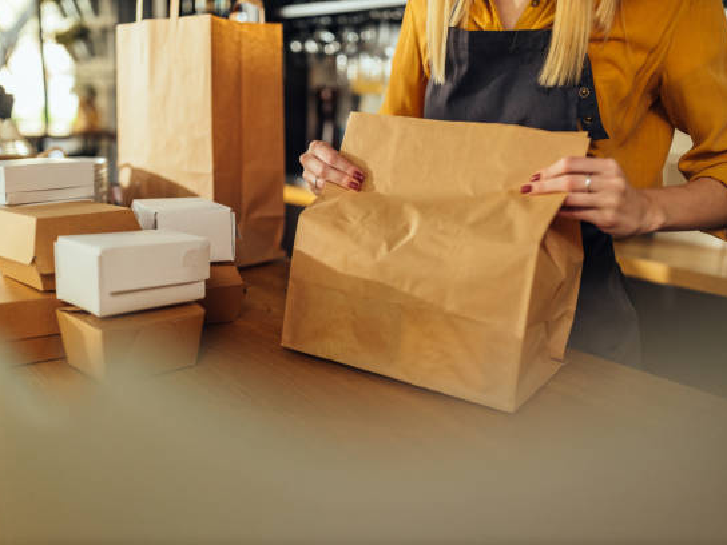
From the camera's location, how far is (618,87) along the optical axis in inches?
35.5

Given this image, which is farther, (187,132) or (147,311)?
(187,132)

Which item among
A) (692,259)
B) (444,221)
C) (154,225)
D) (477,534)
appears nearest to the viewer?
(477,534)

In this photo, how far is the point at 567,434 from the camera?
61cm

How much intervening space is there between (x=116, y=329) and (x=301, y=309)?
0.21 meters

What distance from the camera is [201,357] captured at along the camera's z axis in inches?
30.1

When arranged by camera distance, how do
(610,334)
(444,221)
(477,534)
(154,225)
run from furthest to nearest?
1. (610,334)
2. (154,225)
3. (444,221)
4. (477,534)

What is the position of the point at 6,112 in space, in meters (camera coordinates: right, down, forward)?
(-0.84, -0.38, 1.47)

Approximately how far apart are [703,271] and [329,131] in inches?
81.3

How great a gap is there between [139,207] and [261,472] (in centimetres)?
48

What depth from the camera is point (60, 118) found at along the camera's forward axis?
4656mm

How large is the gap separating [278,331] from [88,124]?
4.17m

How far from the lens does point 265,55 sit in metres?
1.19

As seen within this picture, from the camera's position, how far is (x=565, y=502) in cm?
51

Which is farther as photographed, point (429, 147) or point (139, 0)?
point (139, 0)

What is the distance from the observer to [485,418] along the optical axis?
640 mm

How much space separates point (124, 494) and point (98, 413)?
150 millimetres

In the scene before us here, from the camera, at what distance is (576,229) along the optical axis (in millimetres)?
695

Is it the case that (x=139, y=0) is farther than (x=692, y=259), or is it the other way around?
(x=692, y=259)

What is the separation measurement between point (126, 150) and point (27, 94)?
3885 mm

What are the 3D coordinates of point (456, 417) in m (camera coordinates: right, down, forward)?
(0.09, 0.15, 0.64)

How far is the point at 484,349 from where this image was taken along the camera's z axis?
65cm

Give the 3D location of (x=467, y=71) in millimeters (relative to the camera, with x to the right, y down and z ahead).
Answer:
(153, -298, 940)
